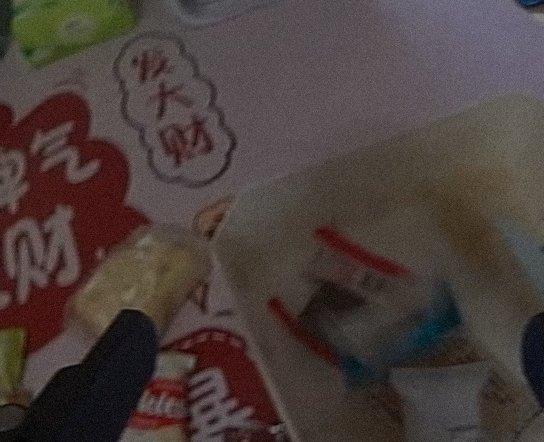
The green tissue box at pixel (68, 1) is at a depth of 45.6 centimetres.
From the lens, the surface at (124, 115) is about 44.1 centimetres away.
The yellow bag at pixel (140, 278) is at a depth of 31.7 centimetres.
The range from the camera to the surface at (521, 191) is 34.7 centimetres.
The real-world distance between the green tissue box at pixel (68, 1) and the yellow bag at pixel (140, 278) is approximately 32.8 centimetres.
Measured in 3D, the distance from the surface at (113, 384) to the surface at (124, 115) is 38.4 centimetres.
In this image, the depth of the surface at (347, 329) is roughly 30.0 centimetres.
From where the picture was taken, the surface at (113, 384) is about 9.5 centimetres away.
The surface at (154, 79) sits 46.2 centimetres from the camera.
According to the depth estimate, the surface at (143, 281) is 31.6 centimetres from the camera.
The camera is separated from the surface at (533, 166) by 32.9 centimetres.
